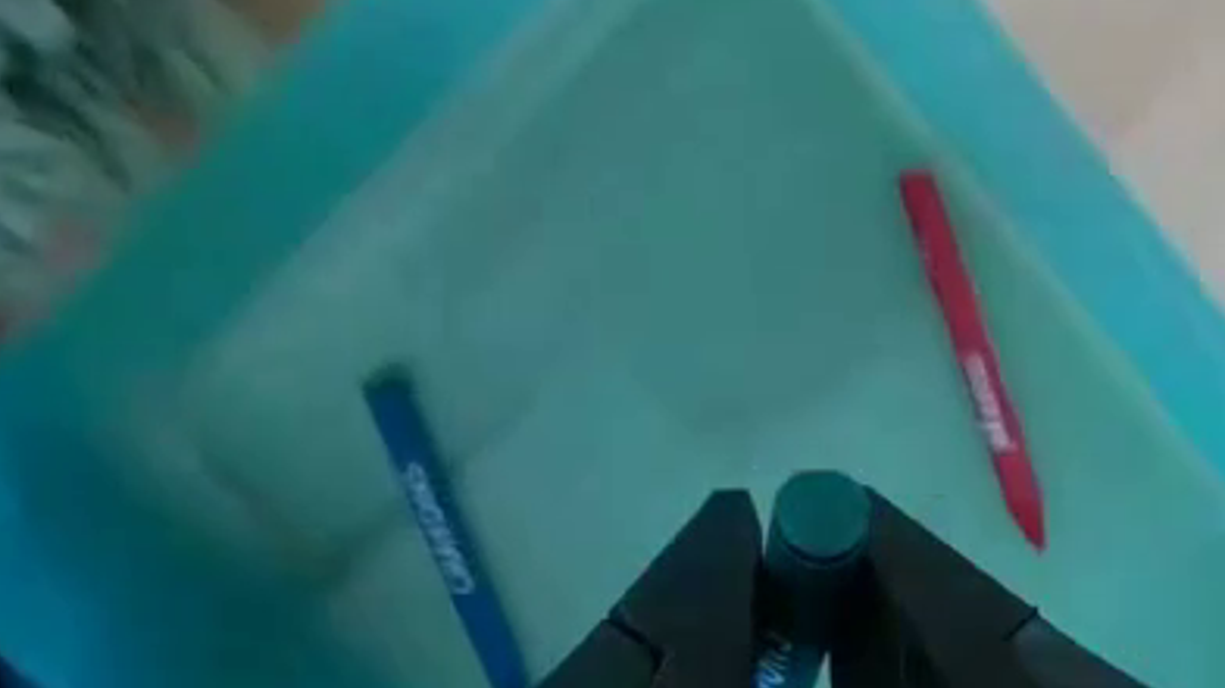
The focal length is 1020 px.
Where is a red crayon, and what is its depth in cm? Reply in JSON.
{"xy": [932, 229], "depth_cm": 21.4}
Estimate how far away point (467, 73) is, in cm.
21.4
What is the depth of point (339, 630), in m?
0.237
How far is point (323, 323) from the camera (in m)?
0.224
